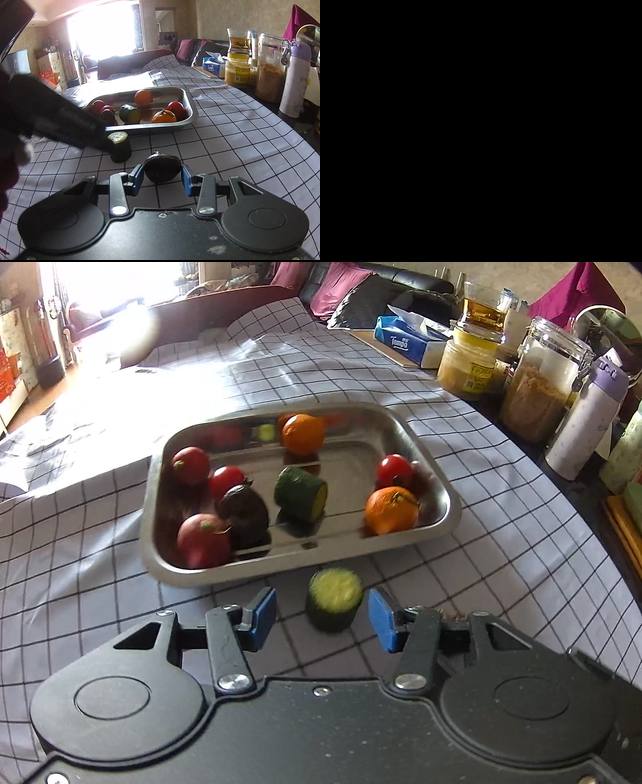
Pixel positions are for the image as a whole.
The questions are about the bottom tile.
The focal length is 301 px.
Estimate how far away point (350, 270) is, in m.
1.540
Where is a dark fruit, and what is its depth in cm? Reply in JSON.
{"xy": [245, 513], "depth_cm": 21.4}
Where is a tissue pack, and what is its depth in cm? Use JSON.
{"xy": [406, 340], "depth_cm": 46.3}
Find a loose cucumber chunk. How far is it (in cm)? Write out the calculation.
Pixel: (335, 599)
Endpoints: (306, 595), (360, 604)
Apparent span = √((360 − 306)² + (604 − 595)²) = 55 px
Actual span ≈ 3.2 cm
Distance from the camera = focal length × actual span / apparent span = 301 × 3.2 / 55 = 17.5 cm
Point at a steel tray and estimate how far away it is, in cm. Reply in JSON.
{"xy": [450, 519], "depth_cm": 21.7}
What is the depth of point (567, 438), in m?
0.297
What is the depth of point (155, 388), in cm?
36.5
